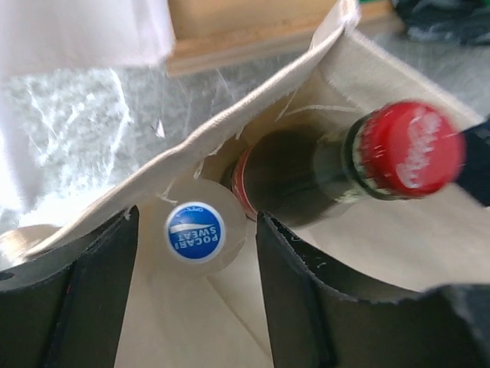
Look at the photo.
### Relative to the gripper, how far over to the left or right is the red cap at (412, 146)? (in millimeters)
The arm's lateral step to align the jaws with the red cap at (412, 146) is 60 mm to the right.

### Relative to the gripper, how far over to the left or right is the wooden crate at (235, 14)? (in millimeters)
The arm's lateral step to align the jaws with the wooden crate at (235, 14) is 30 mm to the right.

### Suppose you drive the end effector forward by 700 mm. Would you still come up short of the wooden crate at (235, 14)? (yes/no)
no

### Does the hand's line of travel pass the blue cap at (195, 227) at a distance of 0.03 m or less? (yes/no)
yes

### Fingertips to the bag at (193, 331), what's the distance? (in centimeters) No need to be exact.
The distance separating the bag at (193, 331) from the fingertips is 16 cm.

